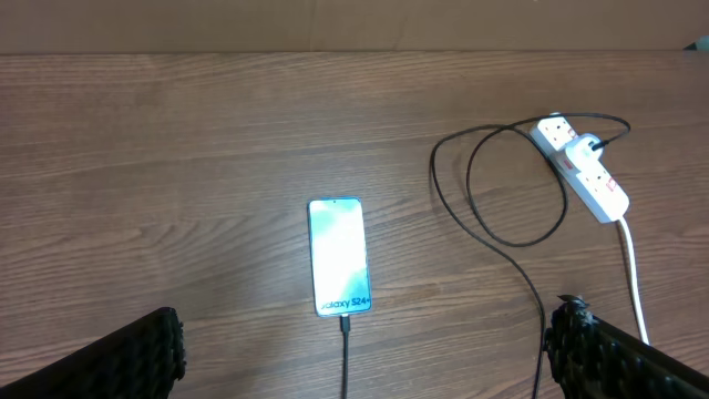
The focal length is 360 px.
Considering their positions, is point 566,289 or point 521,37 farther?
point 521,37

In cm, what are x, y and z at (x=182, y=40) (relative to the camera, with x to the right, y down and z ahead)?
(-24.5, -22.5, 50.4)

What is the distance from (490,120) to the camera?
61.6 cm

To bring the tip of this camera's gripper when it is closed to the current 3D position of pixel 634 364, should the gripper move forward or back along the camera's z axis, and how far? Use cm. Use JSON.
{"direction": "back", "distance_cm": 2.7}

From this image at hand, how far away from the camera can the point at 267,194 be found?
0.503 meters

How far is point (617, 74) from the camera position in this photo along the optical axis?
0.711 meters

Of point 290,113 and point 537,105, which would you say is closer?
point 290,113

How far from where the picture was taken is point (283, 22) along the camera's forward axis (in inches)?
20.00

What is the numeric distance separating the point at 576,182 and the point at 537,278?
0.182m

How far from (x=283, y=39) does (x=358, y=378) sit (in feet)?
1.618

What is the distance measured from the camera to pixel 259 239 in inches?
19.12

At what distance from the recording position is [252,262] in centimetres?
47.6

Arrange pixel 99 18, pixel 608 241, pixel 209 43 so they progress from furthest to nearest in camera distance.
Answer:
pixel 608 241 > pixel 209 43 > pixel 99 18

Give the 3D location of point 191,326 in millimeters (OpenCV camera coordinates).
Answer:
(-203, 156, 442)

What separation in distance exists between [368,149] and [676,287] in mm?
587

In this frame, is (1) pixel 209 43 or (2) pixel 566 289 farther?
(2) pixel 566 289

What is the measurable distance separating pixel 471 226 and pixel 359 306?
0.216 meters

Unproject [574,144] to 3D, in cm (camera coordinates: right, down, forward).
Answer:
(35.1, -8.9, 57.4)

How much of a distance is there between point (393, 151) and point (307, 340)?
0.988 ft

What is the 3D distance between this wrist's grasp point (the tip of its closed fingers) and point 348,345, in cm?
41.4

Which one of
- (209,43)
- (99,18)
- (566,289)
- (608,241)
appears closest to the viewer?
(99,18)

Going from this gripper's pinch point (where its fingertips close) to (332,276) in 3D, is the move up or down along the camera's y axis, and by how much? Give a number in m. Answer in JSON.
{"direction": "down", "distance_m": 0.069}

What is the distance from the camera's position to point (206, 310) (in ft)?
1.477

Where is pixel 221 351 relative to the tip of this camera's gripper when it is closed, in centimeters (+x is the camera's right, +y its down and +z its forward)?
(-16.5, 15.4, 34.7)

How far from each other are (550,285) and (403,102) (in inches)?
14.67

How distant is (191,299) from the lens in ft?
1.475

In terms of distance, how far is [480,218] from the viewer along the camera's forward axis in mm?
564
